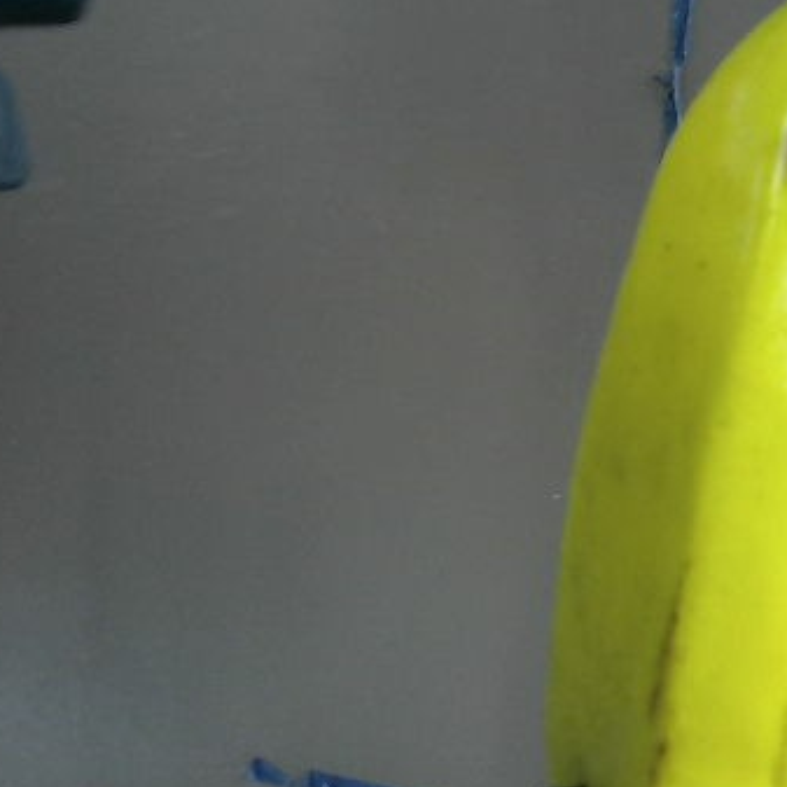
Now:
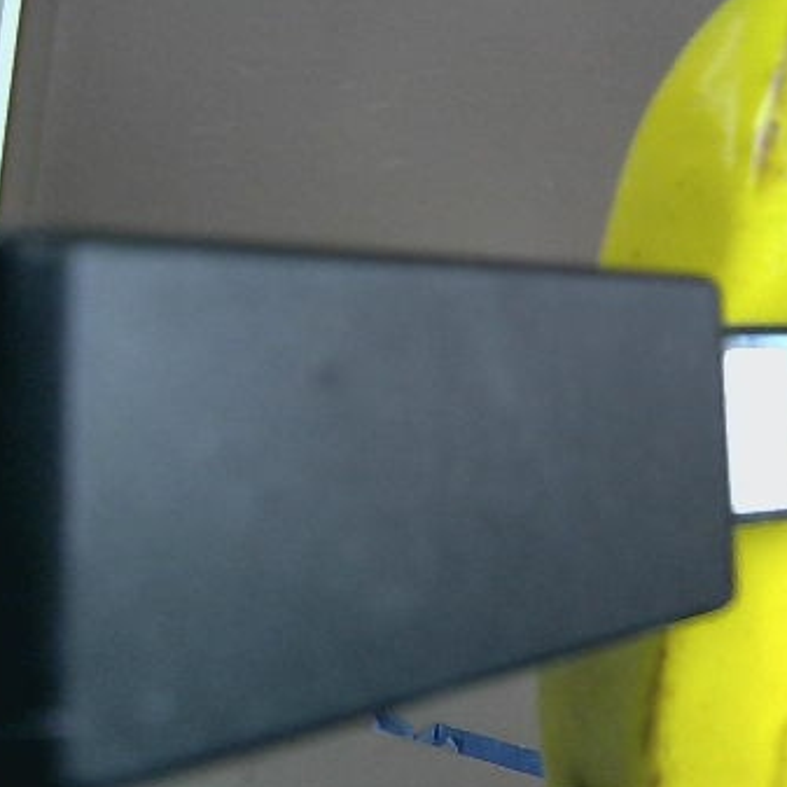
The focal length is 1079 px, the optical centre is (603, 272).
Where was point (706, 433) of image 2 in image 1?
moved
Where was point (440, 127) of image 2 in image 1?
[269, 173]
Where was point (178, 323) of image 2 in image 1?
moved
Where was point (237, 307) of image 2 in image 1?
moved
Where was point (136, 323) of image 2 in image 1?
moved
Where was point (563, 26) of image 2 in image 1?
[384, 66]
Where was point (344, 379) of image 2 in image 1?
moved
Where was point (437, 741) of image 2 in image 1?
out of view
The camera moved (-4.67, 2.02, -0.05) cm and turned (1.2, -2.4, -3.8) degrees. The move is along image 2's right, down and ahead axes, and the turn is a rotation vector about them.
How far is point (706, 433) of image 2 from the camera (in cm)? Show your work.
Same point in image 1: it moved, so can't triangulate
Estimated depth ~ 9.9 cm
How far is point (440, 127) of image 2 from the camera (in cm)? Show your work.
Same point in image 1: (269, 173)
Lens distortion: small
Without the rotation = (269, 173) rotated by (-1.2, 2.4, 3.8) degrees = (325, 177)
Disparity in x = 325 - 440 = -115 px
Pixels from centre = 325 - 603 = -278 px
Depth = (focal length * move right - pixels from centre * move ahead) / disparity = (1079 * (-4.67) - (-278) * (-0.05)) / (-115) = (-5038.93 - 13.9) / (-115) = -5052.83 / (-115) = 43.9 cm
